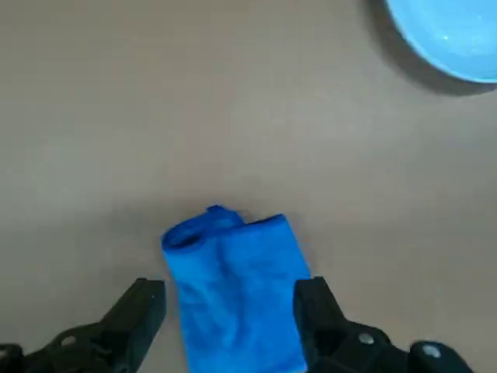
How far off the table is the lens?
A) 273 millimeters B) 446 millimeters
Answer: A
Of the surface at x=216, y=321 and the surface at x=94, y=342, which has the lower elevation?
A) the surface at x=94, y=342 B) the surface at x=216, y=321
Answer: B
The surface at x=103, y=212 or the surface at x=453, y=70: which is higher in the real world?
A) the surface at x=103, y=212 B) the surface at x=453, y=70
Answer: B
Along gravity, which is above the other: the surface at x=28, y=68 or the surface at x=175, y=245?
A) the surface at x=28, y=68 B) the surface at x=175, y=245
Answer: B
